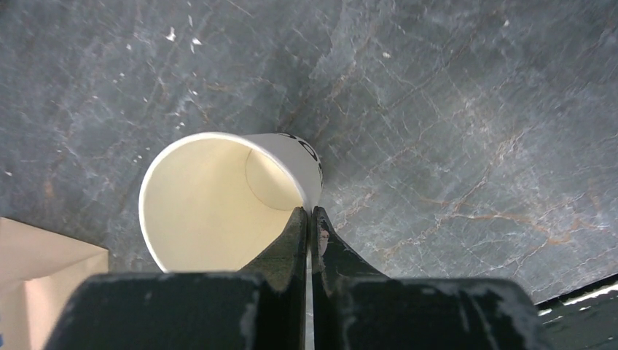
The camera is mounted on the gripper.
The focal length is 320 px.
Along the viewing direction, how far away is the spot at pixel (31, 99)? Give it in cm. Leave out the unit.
32.5

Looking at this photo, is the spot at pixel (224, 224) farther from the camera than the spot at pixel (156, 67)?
no

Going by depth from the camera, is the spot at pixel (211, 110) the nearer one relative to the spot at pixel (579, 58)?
no

